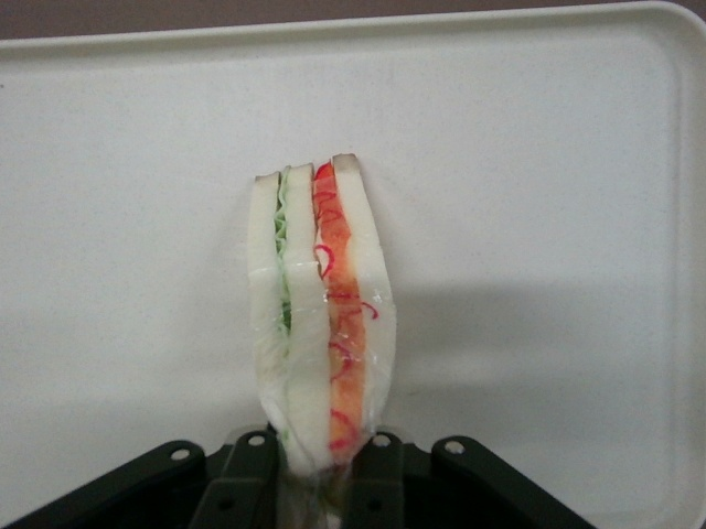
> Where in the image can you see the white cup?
There isn't a white cup in this view.
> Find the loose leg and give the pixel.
I don't see the loose leg anywhere in the frame.
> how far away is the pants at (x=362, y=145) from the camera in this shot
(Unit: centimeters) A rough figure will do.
I can't tell, because I don't see any pants.
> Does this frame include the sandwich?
yes
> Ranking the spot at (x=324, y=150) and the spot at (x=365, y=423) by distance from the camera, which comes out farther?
The spot at (x=324, y=150) is the farther one.
